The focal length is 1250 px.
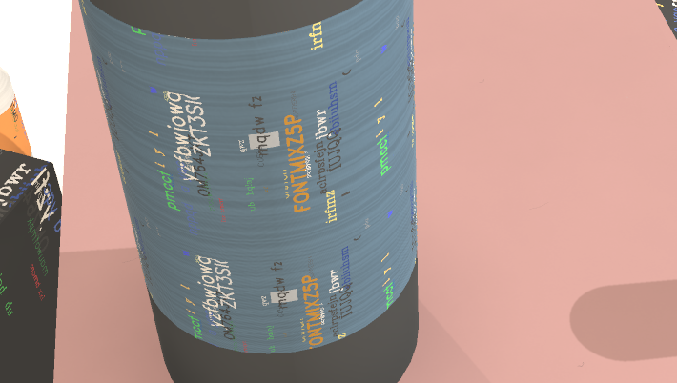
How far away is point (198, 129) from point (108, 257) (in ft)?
0.524

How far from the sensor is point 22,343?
1.775 feet

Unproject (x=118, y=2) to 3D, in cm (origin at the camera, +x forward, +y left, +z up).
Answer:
(29.4, 5.2, 4.5)

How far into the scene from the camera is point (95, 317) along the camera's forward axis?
0.437 meters

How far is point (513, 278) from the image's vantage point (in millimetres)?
440

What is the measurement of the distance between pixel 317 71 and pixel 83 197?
8.05 inches

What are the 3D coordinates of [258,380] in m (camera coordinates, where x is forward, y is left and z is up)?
(0.380, 0.024, -0.057)

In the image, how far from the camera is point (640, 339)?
1.369 ft

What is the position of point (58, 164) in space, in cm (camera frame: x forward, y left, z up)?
(81.6, 18.3, 1.8)

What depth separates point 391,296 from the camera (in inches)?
14.91

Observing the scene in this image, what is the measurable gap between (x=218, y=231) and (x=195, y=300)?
1.36 inches

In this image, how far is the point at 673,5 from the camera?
0.842 meters

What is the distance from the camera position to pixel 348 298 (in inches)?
14.27

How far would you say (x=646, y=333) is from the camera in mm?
419

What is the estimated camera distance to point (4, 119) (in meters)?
0.761

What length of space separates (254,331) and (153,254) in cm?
3.7

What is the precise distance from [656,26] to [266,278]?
0.267 m
